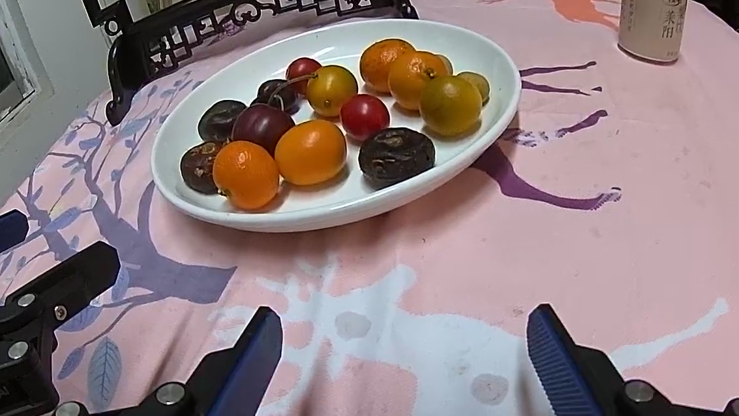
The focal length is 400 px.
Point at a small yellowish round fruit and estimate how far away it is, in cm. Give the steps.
Position in the image: (451, 103)
Edge pixels: (420, 105), (481, 105)
Apparent size = 481 - 420 = 61 px
Real size ≈ 3.6 cm
Depth = focal length · real size / apparent size = 400 · 3.6 / 61 = 23.6 cm
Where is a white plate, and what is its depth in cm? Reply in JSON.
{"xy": [287, 215], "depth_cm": 16.9}
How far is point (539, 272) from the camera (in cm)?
17.5
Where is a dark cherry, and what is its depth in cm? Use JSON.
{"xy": [197, 162], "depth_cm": 21.9}
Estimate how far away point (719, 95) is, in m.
0.257
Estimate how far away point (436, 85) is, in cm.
22.8
